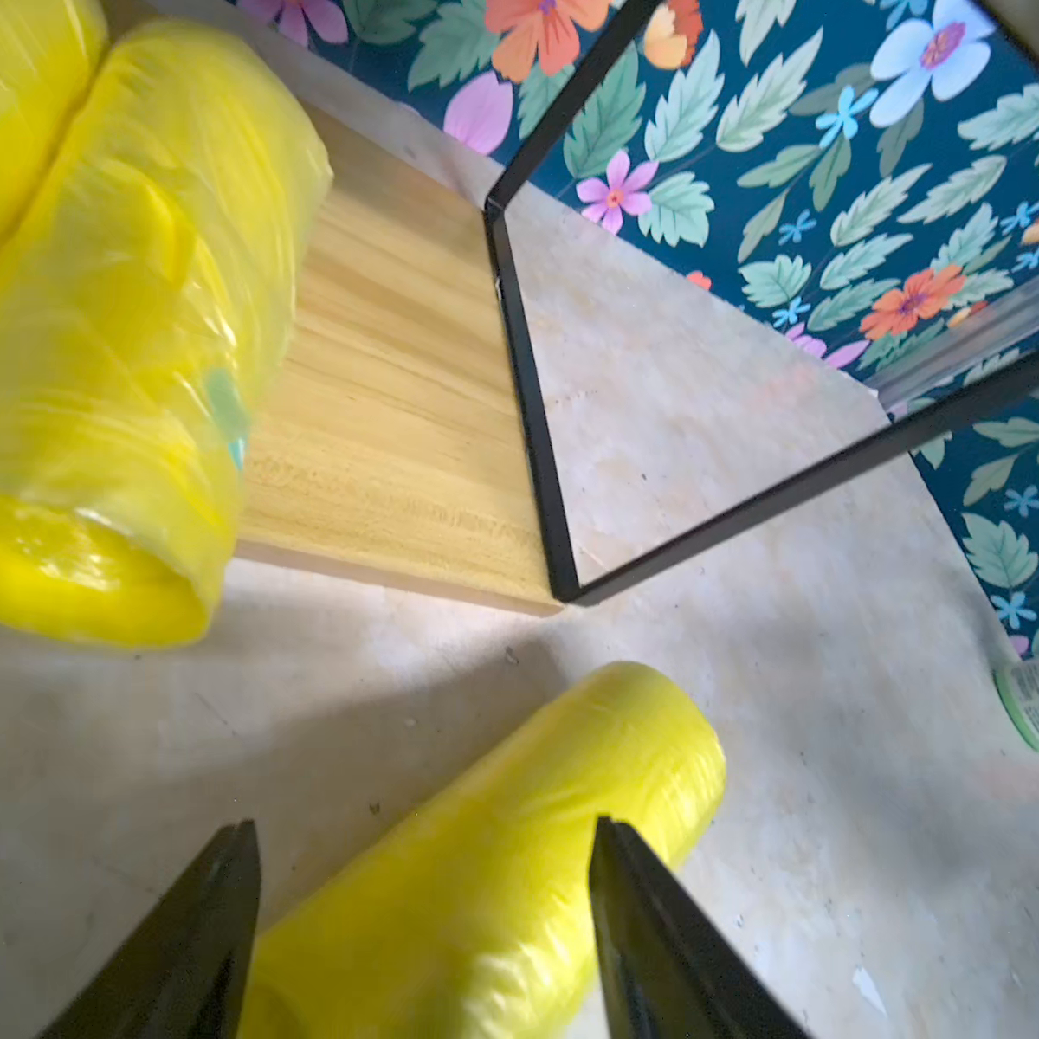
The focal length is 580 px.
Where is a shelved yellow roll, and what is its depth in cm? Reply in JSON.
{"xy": [61, 503], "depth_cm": 7.8}
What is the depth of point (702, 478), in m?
0.335
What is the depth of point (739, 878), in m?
0.212
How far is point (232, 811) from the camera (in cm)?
13.1
